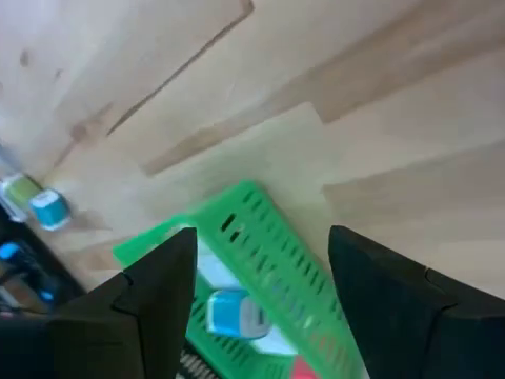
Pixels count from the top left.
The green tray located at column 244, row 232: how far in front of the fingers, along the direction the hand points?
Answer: about 59 mm
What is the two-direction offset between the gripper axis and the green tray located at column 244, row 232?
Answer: left: 7 mm; down: 27 mm
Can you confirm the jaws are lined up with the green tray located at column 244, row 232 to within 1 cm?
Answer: no
